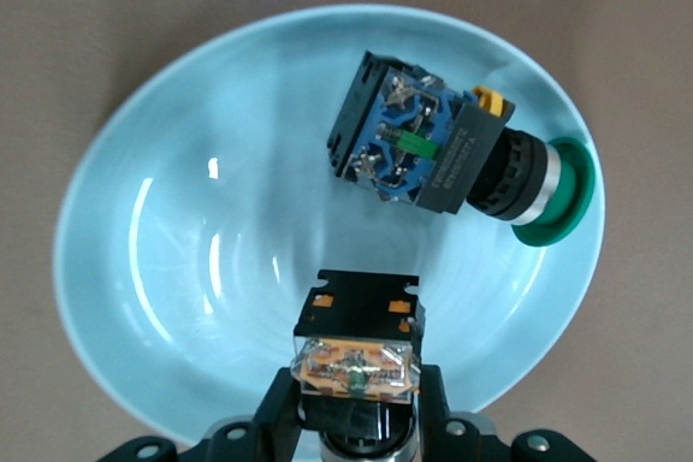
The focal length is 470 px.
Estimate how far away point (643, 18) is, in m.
0.16
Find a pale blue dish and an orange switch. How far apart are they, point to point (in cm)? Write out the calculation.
Pale blue dish: pixel (155, 235), depth ≈ 15.1 cm
Orange switch: pixel (357, 366), depth ≈ 13.2 cm
Difference in the image plane ≈ 7.6 cm
Depth difference = 15.1 - 13.2 = 1.9 cm
Total distance = sqrt(difference in the image plane^2 + depth difference^2) = sqrt(7.6^2 + 1.9^2) = 7.8 cm
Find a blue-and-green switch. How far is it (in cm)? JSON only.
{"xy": [451, 157], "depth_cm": 12.9}
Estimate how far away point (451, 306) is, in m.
0.20
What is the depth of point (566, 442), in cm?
10.9
